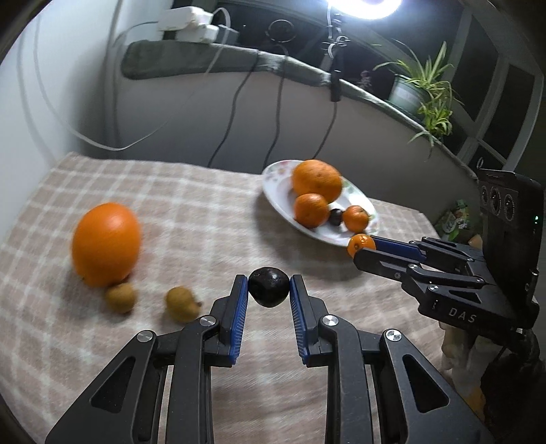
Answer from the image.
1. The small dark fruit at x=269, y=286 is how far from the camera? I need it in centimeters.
roughly 11.2 cm
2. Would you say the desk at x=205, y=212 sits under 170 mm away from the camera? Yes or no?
no
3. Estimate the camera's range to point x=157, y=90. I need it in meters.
roughly 0.310 m
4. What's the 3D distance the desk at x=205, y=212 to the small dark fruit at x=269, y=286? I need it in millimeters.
roughly 156 mm
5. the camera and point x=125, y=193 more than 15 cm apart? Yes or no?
yes
